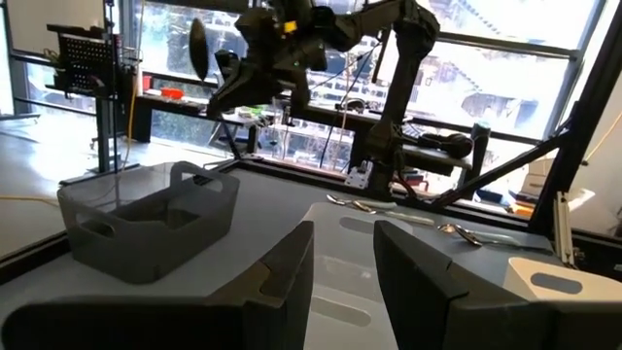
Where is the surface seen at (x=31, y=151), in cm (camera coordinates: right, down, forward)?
(-283.6, -27.4, 312.9)

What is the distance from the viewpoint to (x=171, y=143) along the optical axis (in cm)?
336.4

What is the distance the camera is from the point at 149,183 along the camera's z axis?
1.581ft

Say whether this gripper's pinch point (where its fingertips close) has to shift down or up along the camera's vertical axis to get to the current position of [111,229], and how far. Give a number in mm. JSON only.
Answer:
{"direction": "down", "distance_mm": 36}

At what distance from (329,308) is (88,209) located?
272mm

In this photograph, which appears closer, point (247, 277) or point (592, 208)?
point (247, 277)

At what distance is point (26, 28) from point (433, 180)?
3714mm

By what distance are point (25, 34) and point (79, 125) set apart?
988 millimetres

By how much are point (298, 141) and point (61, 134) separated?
2.838 meters

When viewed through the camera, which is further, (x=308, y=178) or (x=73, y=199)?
(x=308, y=178)

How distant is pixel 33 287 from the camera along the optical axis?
0.319 m

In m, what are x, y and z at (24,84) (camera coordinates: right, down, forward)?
(-3.233, -1.056, 3.487)

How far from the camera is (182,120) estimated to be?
325.0 cm

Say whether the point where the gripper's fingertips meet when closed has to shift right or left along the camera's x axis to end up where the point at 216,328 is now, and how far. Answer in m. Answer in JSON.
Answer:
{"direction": "left", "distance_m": 0.021}

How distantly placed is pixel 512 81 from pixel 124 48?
313.6 centimetres

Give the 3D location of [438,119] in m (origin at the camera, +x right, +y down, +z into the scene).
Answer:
(1.137, -0.539, 2.851)

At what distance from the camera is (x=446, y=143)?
113.2cm

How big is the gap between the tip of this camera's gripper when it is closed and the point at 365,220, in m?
0.342

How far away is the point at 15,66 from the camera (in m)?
3.433

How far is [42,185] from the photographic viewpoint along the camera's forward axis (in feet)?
8.045

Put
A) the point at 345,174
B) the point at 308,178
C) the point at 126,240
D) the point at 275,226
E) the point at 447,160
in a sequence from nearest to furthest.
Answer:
the point at 126,240, the point at 275,226, the point at 308,178, the point at 345,174, the point at 447,160

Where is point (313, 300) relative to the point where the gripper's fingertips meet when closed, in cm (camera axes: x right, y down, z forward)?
(-1.0, 8.7, 16.4)

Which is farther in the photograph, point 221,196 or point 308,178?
point 308,178

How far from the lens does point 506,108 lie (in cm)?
275.2

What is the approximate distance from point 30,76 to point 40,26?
3.402 ft

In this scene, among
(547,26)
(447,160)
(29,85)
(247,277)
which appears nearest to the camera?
(247,277)

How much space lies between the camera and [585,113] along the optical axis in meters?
0.607
